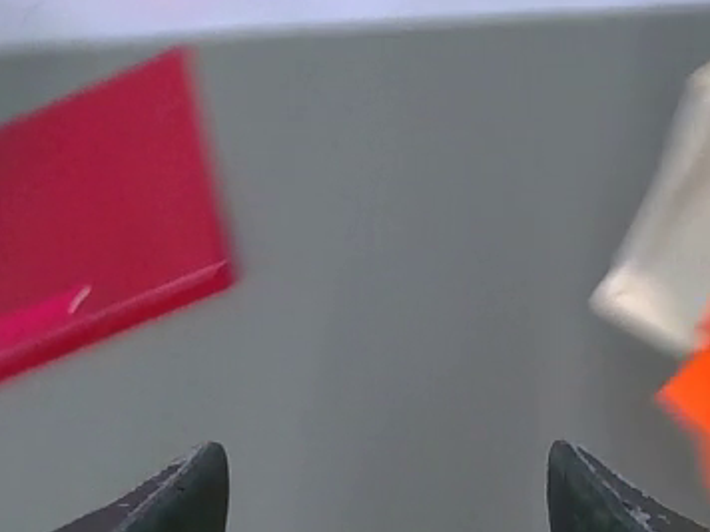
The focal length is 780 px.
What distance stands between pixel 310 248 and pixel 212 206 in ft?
0.270

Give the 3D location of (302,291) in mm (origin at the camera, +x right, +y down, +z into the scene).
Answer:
(-35, 18, 528)

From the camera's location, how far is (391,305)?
1.646 feet

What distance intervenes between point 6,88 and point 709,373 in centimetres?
62.0

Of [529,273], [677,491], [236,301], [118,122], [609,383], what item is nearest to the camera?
[677,491]

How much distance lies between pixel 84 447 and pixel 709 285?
401 millimetres

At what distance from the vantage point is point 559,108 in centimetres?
53.3

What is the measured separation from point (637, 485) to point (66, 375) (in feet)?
1.271

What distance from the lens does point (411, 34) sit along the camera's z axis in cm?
60.3

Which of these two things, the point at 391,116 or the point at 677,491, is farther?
the point at 391,116

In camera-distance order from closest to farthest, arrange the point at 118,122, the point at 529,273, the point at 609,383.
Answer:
the point at 609,383 < the point at 529,273 < the point at 118,122

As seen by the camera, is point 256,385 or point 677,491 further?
point 256,385

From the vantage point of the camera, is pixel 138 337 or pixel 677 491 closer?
pixel 677 491

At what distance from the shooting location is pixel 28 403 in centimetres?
55.4

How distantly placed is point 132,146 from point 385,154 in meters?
0.207

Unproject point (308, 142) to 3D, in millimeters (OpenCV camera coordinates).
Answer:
(-33, -89, 586)

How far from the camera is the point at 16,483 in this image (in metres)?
0.526

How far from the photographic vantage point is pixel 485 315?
478mm

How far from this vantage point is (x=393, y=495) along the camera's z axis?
443 mm

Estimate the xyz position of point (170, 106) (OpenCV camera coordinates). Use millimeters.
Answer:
(-144, -123, 639)

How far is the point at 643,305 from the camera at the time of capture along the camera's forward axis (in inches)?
17.47

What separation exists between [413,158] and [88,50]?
33.0cm

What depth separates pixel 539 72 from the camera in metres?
0.552
